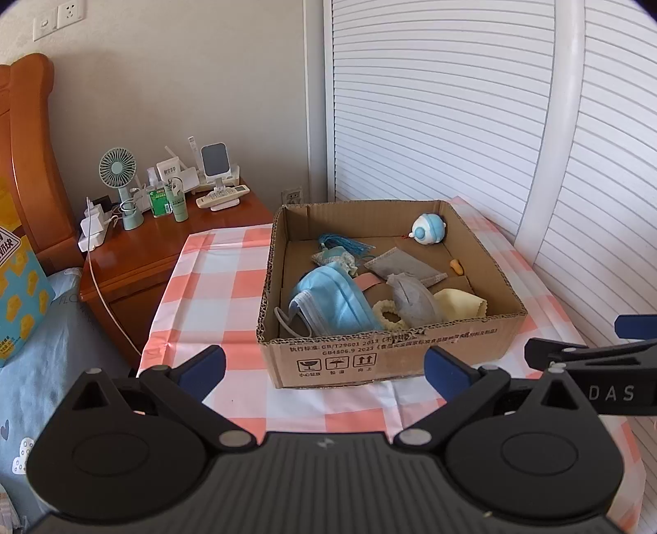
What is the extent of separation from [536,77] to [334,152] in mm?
750

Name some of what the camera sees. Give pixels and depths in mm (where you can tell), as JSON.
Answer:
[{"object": "blue tassel", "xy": [345, 245]}, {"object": "open brown cardboard box", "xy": [390, 312], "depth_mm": 337}, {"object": "grey fabric pouch", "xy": [411, 300], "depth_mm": 305}, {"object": "pale blue pleated face mask", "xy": [333, 300], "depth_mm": 278}]

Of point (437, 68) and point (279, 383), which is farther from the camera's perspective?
point (437, 68)

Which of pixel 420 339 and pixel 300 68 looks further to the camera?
pixel 300 68

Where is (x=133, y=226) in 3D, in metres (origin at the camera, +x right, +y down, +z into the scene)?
(-0.486, -0.126, 0.666)

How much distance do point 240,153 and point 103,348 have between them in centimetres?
71.8

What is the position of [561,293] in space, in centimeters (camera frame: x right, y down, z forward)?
(40.5, 3.0, 40.4)

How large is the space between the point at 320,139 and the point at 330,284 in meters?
0.882

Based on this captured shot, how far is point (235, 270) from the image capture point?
0.434 m

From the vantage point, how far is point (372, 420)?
0.851 feet

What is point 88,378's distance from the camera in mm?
71

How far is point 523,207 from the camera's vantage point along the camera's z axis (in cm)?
46.4

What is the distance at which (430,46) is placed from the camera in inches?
19.07

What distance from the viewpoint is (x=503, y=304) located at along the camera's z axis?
0.288 metres

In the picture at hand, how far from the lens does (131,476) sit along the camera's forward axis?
0.041 meters

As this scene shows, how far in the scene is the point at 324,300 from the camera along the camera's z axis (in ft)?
0.893

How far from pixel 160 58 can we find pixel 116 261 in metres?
0.592

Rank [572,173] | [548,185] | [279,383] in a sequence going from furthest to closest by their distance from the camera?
[548,185] → [572,173] → [279,383]
